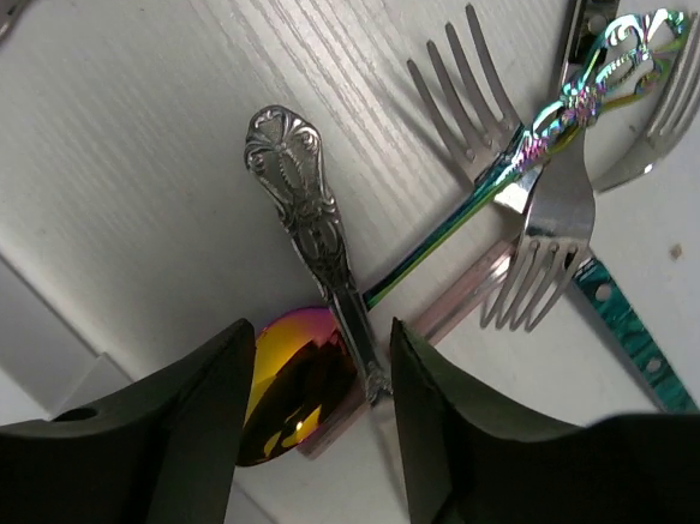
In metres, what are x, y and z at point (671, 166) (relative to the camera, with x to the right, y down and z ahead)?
(0.121, -0.036, 0.178)

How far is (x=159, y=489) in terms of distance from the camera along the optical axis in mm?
69

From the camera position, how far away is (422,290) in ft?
0.591

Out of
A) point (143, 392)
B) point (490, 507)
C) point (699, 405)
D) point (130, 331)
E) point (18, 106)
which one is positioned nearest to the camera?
point (490, 507)

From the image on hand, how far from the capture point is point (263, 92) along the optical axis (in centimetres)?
15.3

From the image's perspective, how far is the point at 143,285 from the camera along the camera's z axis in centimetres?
16.7

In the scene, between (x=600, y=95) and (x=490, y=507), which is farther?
(x=600, y=95)

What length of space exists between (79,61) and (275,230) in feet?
0.261

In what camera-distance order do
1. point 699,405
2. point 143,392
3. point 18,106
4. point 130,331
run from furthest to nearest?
1. point 699,405
2. point 130,331
3. point 18,106
4. point 143,392

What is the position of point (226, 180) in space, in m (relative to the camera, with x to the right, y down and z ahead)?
(-0.042, -0.028, 0.160)

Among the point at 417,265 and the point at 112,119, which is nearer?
the point at 112,119

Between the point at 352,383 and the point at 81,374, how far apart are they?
0.093 meters

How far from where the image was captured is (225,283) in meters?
0.170

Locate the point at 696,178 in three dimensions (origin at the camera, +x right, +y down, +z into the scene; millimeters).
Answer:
(132, -32, 180)

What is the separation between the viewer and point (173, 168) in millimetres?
156

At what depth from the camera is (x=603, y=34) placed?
0.149m

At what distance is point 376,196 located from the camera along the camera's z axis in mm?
168

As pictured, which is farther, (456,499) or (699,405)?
(699,405)

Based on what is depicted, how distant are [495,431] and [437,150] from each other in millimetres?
120

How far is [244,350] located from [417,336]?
1.88 inches

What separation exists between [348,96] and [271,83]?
2.5 cm

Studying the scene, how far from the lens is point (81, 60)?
144mm

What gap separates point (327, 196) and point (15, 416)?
5.66 inches
